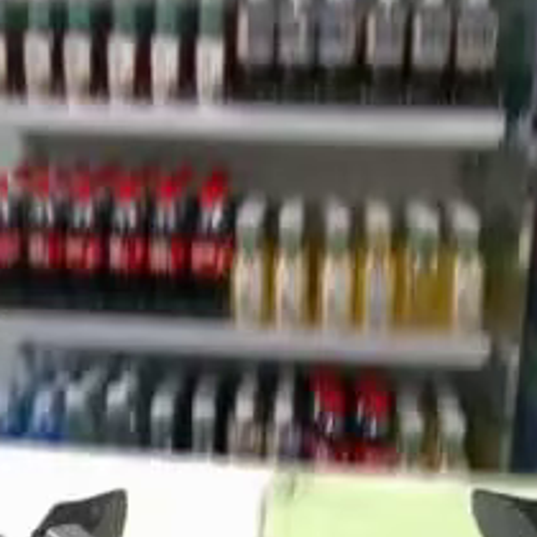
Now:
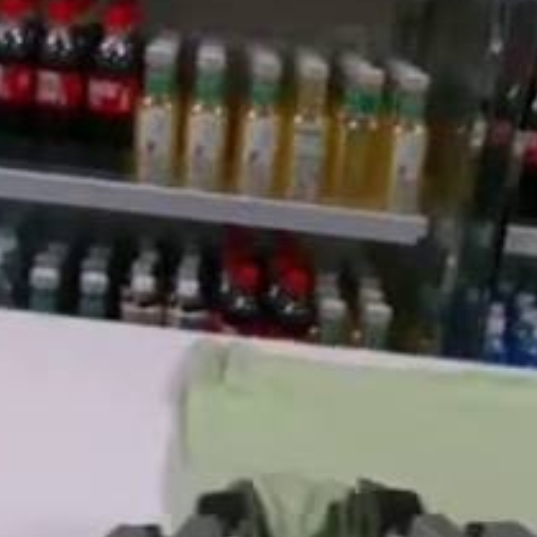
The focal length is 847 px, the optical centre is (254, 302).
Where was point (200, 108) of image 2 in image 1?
[284, 263]
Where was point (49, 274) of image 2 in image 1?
[166, 408]
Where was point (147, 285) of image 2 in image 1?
[247, 414]
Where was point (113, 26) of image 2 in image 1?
[209, 200]
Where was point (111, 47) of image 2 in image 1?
[208, 217]
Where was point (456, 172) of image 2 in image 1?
[512, 300]
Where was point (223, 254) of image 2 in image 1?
[314, 383]
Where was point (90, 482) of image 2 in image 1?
out of view
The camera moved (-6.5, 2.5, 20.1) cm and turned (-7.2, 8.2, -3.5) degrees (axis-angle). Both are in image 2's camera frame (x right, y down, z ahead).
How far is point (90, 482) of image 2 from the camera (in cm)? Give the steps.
Same point in image 1: out of view, so can't triangulate
Estimated depth ≈ 35.5 cm
